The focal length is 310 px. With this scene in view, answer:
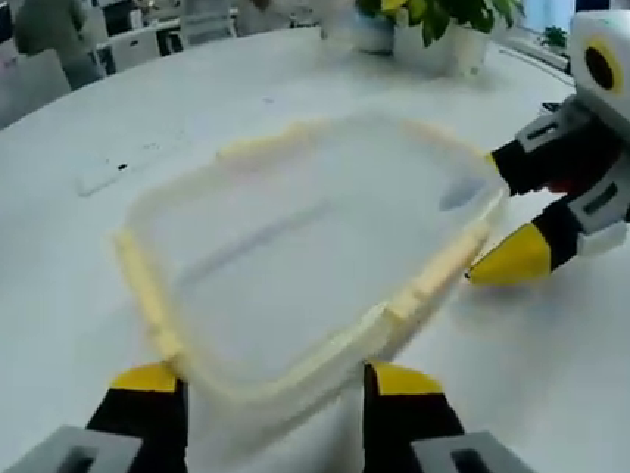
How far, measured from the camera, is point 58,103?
522 millimetres

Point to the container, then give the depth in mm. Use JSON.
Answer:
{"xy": [312, 246], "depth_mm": 182}

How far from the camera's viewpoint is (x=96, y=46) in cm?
182.8

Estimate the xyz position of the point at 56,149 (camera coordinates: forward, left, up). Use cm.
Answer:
(33.0, 38.1, 12.7)

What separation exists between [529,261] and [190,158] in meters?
0.298

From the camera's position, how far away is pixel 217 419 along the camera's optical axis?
0.413ft

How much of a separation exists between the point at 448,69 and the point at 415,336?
57.0cm

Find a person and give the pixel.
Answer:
[47,18]

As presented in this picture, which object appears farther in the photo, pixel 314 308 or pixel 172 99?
pixel 172 99

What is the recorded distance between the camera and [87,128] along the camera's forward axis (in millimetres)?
372

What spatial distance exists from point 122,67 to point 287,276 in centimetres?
309.7

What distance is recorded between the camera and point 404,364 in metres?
0.151

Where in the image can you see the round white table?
[3, 298]

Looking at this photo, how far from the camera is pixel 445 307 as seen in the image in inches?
6.89

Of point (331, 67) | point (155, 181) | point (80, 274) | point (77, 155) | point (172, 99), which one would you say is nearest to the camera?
point (80, 274)

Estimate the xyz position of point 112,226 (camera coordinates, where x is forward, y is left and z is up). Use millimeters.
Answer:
(218, 167, 7)

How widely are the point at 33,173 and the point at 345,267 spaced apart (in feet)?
1.404

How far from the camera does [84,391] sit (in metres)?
0.123

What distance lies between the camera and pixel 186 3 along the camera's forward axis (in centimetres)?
211.0

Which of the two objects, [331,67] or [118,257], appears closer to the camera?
[118,257]
